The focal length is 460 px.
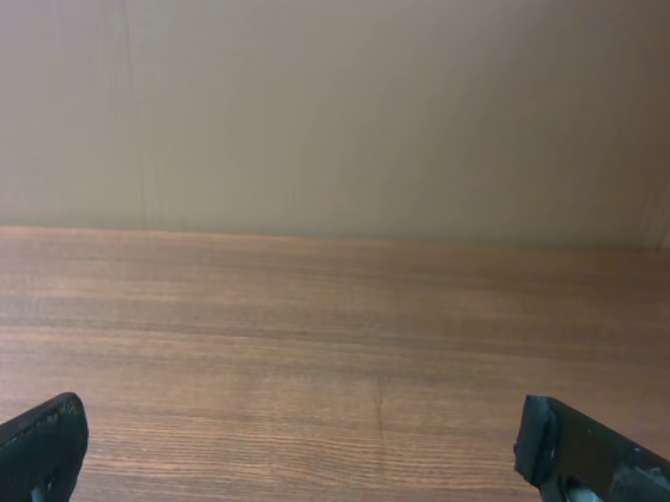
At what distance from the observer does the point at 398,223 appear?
2.098 feet

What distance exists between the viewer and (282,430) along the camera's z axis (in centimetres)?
32.3

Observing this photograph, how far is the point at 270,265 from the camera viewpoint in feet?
1.786

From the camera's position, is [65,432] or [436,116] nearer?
[65,432]

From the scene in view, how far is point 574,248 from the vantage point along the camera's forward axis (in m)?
0.639

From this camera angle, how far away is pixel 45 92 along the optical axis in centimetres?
54.8

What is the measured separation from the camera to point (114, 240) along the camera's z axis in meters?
0.580

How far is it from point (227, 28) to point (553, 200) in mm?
475

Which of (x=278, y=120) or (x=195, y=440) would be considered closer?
(x=195, y=440)

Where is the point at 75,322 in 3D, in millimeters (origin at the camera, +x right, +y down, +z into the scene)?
(-246, 68, 419)

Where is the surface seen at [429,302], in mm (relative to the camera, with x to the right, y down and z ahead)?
(100, 55, 493)

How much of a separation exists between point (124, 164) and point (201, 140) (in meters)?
0.110

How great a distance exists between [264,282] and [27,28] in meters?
0.414

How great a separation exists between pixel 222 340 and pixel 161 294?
11.0 cm

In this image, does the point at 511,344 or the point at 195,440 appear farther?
the point at 511,344

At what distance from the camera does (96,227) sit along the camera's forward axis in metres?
0.624

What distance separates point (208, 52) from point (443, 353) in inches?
16.97

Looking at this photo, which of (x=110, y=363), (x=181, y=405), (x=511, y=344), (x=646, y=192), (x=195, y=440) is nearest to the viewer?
(x=195, y=440)

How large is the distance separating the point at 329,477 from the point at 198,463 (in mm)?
86

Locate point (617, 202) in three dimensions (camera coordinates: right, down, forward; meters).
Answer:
(0.381, -0.066, 0.636)

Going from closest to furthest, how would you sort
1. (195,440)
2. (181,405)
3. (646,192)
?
1. (195,440)
2. (181,405)
3. (646,192)

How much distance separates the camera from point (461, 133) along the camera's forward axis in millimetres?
591

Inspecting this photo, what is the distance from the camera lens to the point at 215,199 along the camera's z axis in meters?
0.616
